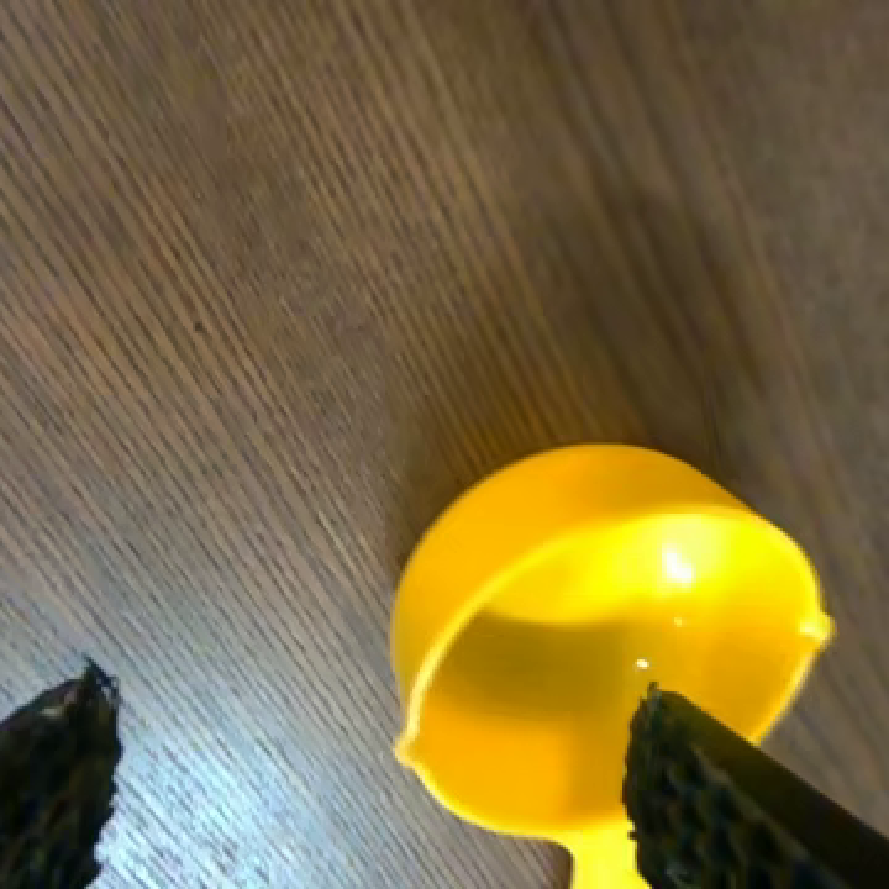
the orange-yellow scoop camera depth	14.6 centimeters.
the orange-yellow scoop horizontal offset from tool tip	4.0 centimeters to the right.
